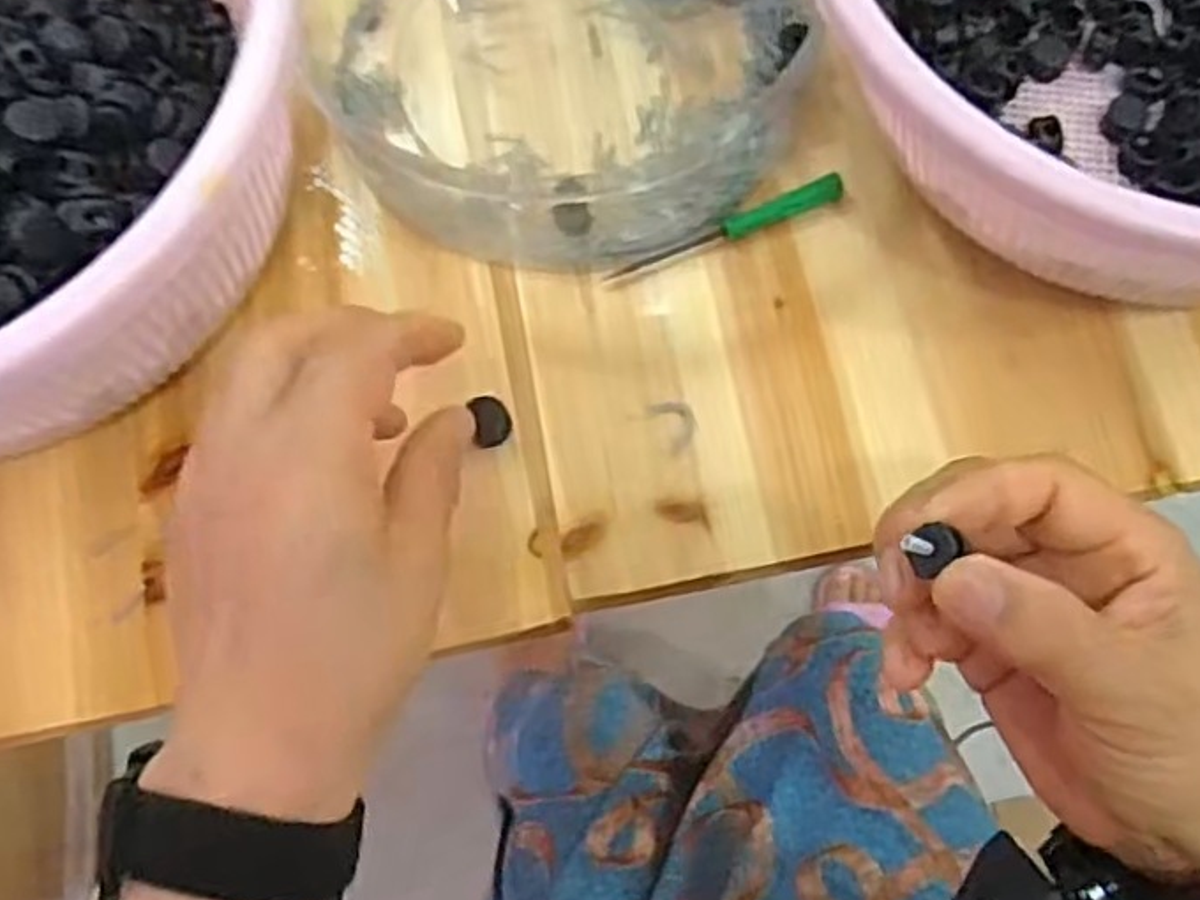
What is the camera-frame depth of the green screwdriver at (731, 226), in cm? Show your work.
Edge pixels: (608, 278), (846, 184)
Real size across the view ≈ 9.8 cm
Apparent size = √((846 − 608)² + (278 − 184)²) = 256 px
Focal length ≈ 1080 px
Depth = focal length × real size ÷ apparent size = 1080 × 9.8 ÷ 256 = 41.3 cm
